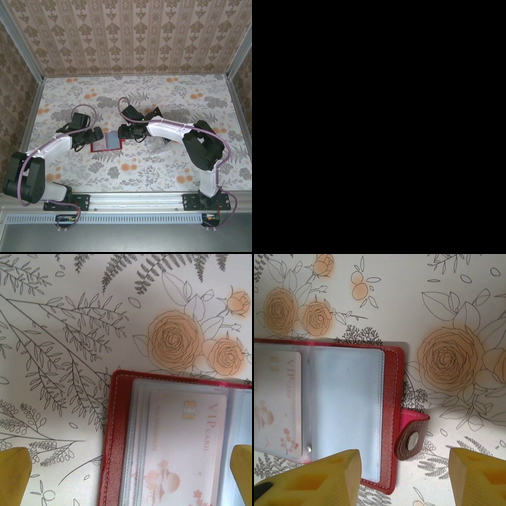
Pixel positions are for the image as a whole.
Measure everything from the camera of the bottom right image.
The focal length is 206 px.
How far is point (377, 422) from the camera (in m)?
0.144
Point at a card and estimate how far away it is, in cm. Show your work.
Position in the image: (277, 406)
Endpoints: (273, 349), (273, 455)
Span in the image = 455 − 349 = 106 px
Real span ≈ 10.0 cm
Depth = focal length × real span ÷ span in the image = 206 × 10.0 ÷ 106 = 19.4 cm
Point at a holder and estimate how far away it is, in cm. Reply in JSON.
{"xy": [394, 385], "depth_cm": 13.6}
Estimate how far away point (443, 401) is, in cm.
13.0
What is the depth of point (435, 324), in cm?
12.7
